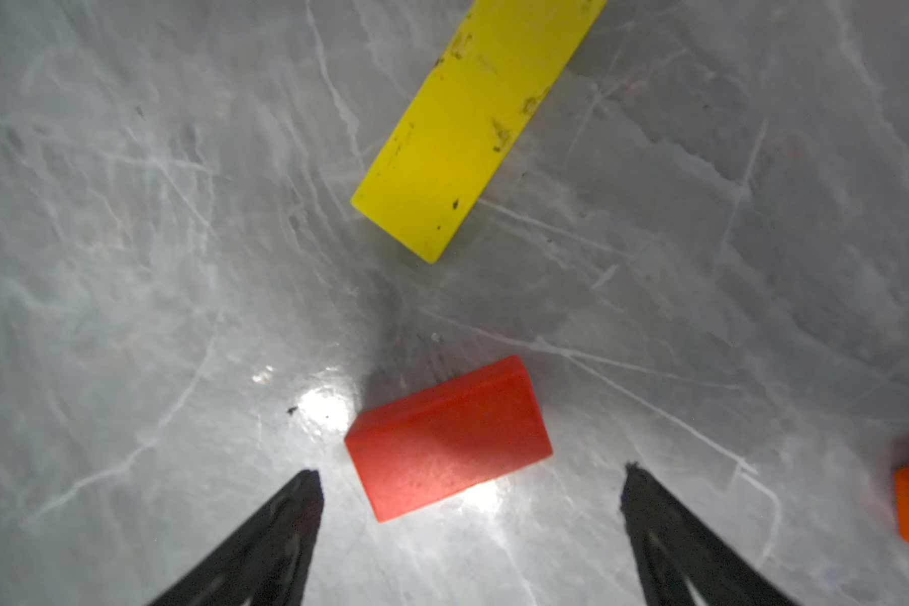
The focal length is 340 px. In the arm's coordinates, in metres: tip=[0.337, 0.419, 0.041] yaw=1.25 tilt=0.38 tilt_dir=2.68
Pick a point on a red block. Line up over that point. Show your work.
Red block: at (448, 443)
Spot straight below the gripper: (458, 470)
Gap right in the picture ≈ -0.003 m
Gap up in the picture ≈ 0.009 m
Picture right, in the arm's axes = (cos(yaw), sin(yaw)) = (cos(1.25), sin(1.25)) = (0.315, 0.949)
Picture up, in the arm's axes = (-sin(yaw), cos(yaw)) = (-0.949, 0.315)
Move = gap right × picture right + gap up × picture up = -0.003 × (0.315, 0.949) + 0.009 × (-0.949, 0.315) = (-0.009, 0.000) m
Target = tip + move = (0.337, 0.419) + (-0.009, 0.000) = (0.328, 0.419) m
Length of the move = √((-0.009)² + 0.000²) = 0.009 m
Lined up before moving (within 0.02 m)? 0.009 < 0.02, so yes
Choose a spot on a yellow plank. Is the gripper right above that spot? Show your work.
Yellow plank: at (478, 120)
Spot straight below the gripper: (458, 470)
Gap right in the picture ≈ 0.005 m
Gap up in the picture ≈ 0.096 m
Picture right, in the arm's axes = (cos(yaw), sin(yaw)) = (cos(1.25), sin(1.25)) = (0.315, 0.949)
Picture up, in the arm's axes = (-sin(yaw), cos(yaw)) = (-0.949, 0.315)
Move = gap right × picture right + gap up × picture up = 0.005 × (0.315, 0.949) + 0.096 × (-0.949, 0.315) = (-0.090, 0.035) m
Target = tip + move = (0.337, 0.419) + (-0.090, 0.035) = (0.247, 0.454) m
Length of the move = √((-0.090)² + 0.035²) = 0.097 m
Lined up (within 0.02 m)? 0.097 ≥ 0.02, so no
